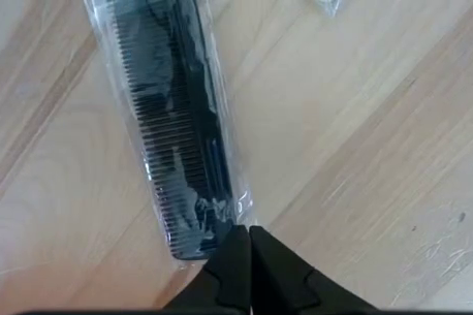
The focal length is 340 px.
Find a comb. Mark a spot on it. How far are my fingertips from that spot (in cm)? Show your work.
Where the fingertips would meet: pixel (251, 241), depth: about 10.9 cm
Comb: pixel (159, 34), depth: about 11.2 cm
Ahead = object depth - fingertip depth = 11.2 - 10.9 = 0.3 cm
Right of the fingertips: about -3.0 cm
Down from the fingertips: about -6.8 cm
Distance = sqrt(ahead^2 + right^2 + down^2) = sqrt(0.3^2 + (-3.0)^2 + (-6.8)^2) = 7.4 cm
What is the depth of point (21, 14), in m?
0.109
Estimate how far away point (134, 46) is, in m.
0.113
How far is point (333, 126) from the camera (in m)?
0.131
